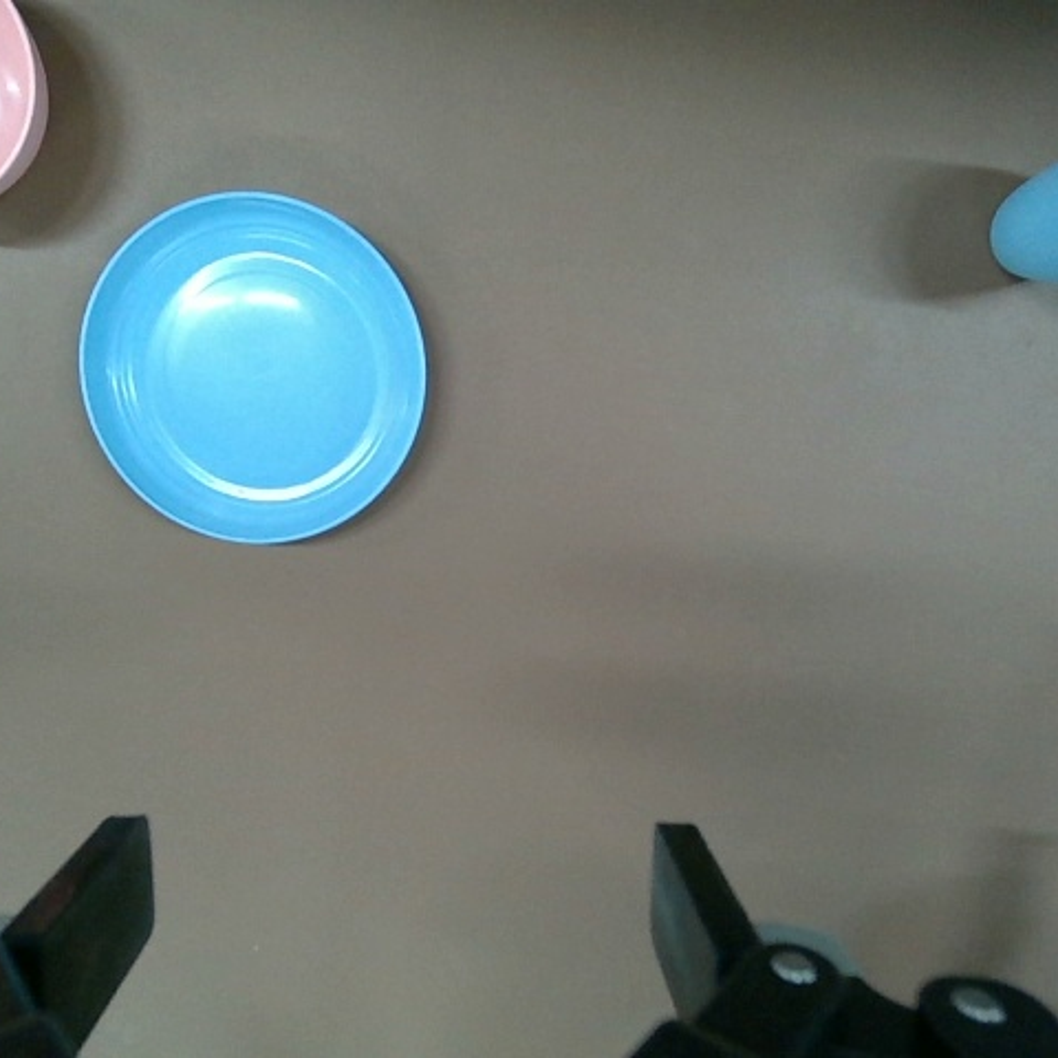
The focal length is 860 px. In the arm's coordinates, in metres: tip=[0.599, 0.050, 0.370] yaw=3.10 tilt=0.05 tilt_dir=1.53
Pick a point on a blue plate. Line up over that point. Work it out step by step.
Blue plate: pixel (252, 362)
Spot straight below the gripper: (442, 530)
Error right in the picture ≈ -0.111 m
Error up in the picture ≈ 0.103 m
Picture right, in the arm's axes = (cos(yaw), sin(yaw)) = (cos(3.10), sin(3.10)) = (-0.999, 0.042)
Picture up, in the arm's axes = (-sin(yaw), cos(yaw)) = (-0.042, -0.999)
Move = error right * picture right + error up * picture up = -0.111 * (-0.999, 0.042) + 0.103 * (-0.042, -0.999) = (0.107, -0.108) m
Goal = tip + move = (0.599, 0.050) + (0.107, -0.108) = (0.706, -0.058) m
Length of the move = sqrt(0.107^2 + (-0.108)^2) = 0.152 m
Already lined up (within 0.02 m)? 0.152 >= 0.02, so no
